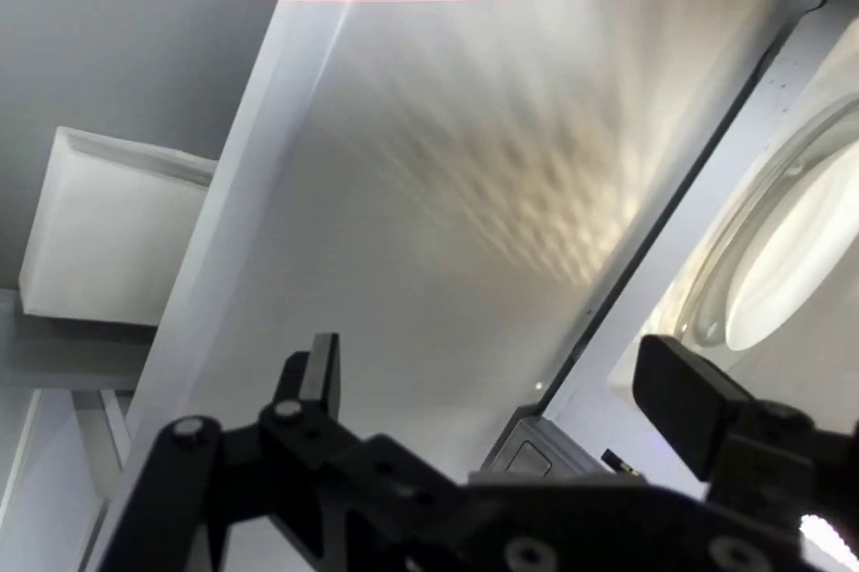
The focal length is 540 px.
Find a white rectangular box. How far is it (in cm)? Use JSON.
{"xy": [106, 229], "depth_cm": 34.6}
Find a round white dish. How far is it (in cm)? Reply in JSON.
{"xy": [806, 238], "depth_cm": 46.2}
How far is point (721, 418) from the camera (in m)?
0.122
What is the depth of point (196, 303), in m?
0.250
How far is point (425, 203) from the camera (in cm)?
27.7
